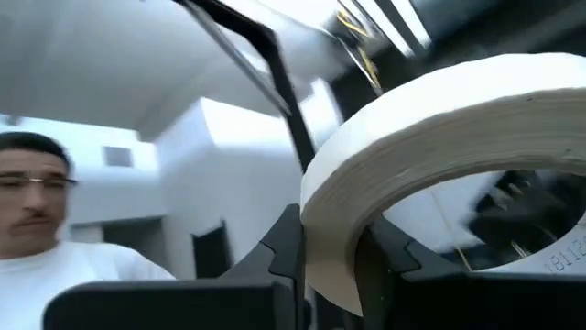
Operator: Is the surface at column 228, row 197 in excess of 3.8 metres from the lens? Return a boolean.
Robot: False
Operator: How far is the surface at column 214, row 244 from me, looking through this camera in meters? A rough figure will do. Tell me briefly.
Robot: The surface at column 214, row 244 lies at roughly 2.5 metres from the camera.
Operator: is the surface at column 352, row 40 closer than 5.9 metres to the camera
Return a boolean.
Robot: True
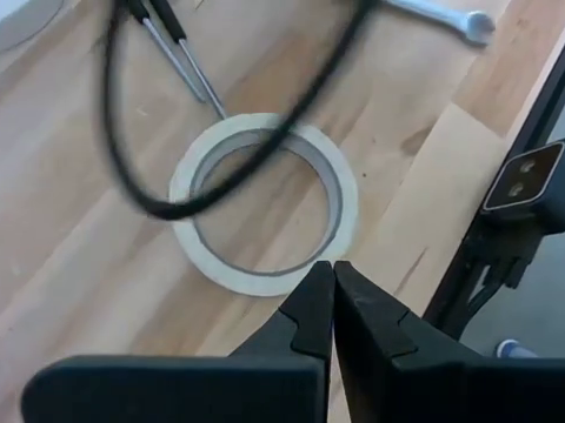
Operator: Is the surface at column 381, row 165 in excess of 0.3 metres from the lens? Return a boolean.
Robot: False
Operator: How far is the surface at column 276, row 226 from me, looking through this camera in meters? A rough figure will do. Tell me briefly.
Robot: The surface at column 276, row 226 lies at roughly 0.2 metres from the camera.
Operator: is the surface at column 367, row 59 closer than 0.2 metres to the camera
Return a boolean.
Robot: False
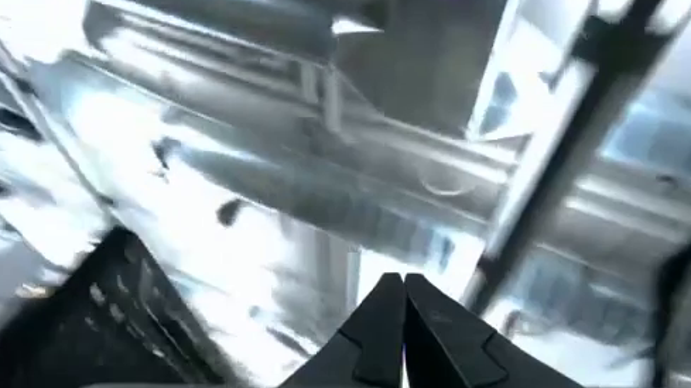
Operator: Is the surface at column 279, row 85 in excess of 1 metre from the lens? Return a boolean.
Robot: False
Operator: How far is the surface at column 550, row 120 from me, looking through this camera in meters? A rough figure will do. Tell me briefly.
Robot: The surface at column 550, row 120 lies at roughly 0.7 metres from the camera.
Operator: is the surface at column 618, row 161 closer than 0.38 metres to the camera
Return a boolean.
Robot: False
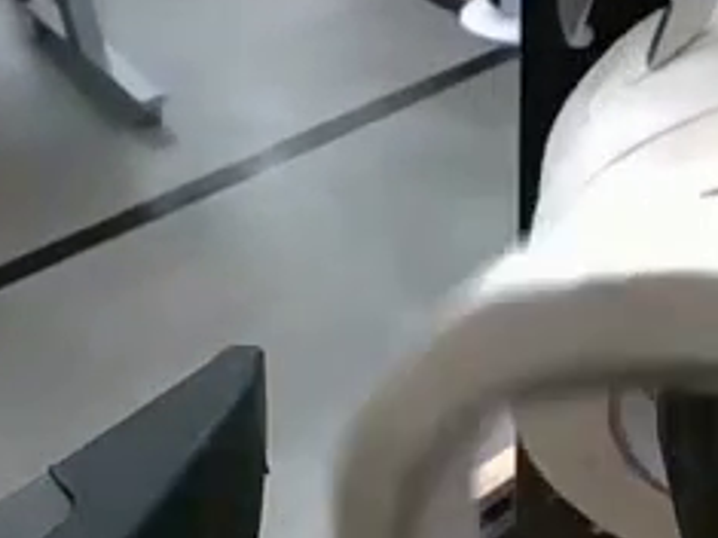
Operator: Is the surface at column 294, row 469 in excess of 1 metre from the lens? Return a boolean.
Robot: True
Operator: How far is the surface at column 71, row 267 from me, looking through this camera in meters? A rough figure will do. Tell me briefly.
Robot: The surface at column 71, row 267 lies at roughly 1.9 metres from the camera.
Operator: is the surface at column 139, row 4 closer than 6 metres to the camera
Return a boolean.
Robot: True
